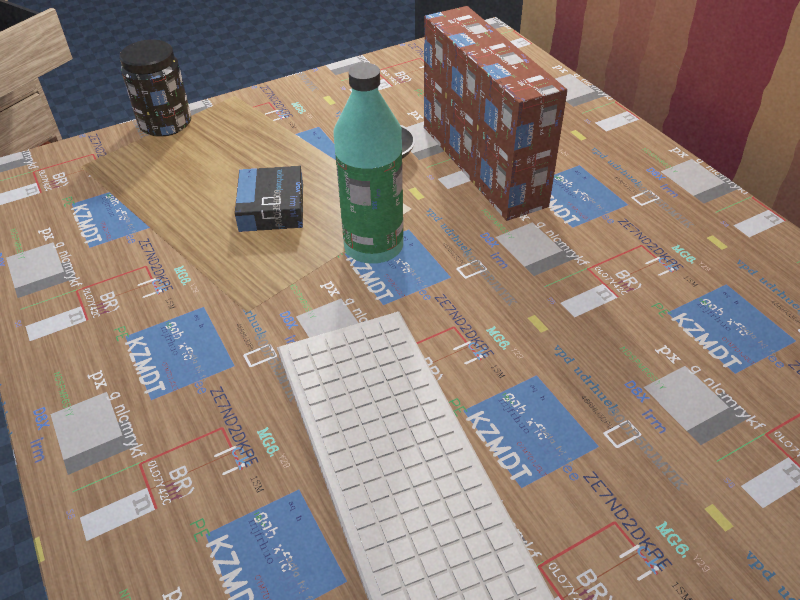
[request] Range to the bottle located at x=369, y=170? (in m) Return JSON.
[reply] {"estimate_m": 0.760}
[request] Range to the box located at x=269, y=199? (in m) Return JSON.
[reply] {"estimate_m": 0.888}
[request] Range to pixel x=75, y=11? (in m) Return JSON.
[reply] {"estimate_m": 2.961}
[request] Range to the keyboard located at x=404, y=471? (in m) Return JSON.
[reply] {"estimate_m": 0.649}
